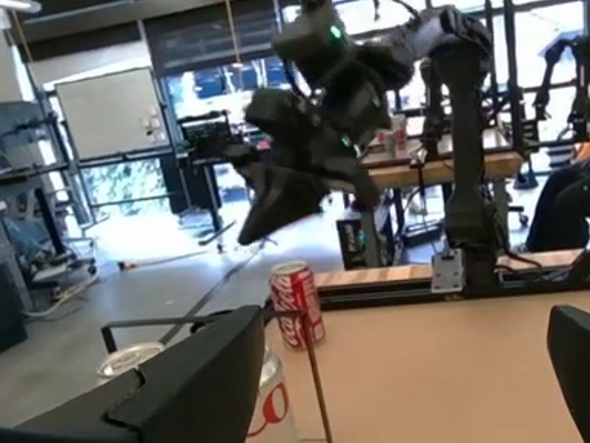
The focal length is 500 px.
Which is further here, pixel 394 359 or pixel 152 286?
pixel 152 286

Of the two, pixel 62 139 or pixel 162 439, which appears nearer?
pixel 162 439

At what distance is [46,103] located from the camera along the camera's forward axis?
4.390 metres

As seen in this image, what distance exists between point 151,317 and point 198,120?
5.475ft

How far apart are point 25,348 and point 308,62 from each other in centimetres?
338.3

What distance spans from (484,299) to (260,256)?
10.392 ft

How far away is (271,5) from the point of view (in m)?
4.024

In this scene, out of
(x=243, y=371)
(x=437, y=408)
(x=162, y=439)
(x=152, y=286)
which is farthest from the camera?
(x=152, y=286)

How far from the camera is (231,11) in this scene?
13.392ft

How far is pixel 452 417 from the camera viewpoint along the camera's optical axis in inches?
20.62

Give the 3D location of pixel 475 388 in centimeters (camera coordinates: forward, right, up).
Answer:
(56.2, 21.5, -19.9)

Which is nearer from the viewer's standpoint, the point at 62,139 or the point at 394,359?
the point at 394,359

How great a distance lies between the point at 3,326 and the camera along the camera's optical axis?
3.366 metres

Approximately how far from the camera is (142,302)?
3629 mm

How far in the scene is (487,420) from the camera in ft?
1.654

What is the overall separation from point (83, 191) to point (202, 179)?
3.409 feet

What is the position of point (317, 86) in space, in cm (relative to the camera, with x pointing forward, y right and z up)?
(49.5, 2.3, 13.2)

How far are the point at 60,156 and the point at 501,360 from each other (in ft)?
14.408

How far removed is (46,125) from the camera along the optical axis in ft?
14.194

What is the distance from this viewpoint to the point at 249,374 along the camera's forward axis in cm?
9.6

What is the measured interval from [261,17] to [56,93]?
5.974 ft

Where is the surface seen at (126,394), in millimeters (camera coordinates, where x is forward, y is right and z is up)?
(69, -22, -23)

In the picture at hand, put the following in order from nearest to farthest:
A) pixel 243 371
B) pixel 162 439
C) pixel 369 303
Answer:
pixel 162 439, pixel 243 371, pixel 369 303
